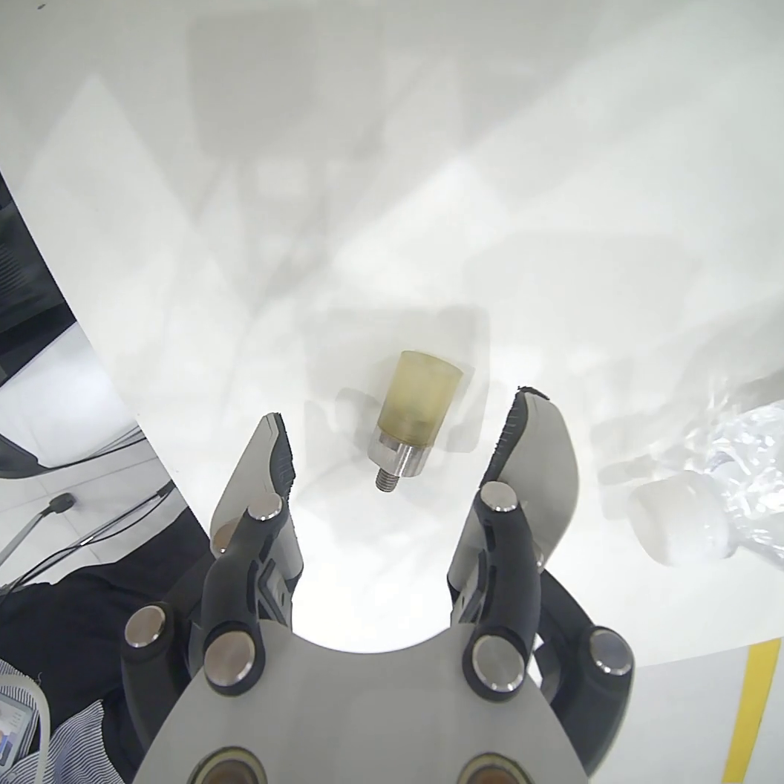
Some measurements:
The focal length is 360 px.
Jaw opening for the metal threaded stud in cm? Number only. 2.5
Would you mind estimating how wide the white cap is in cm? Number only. 3.1
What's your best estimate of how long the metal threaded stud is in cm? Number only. 6.2
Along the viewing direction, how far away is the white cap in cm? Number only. 12.0
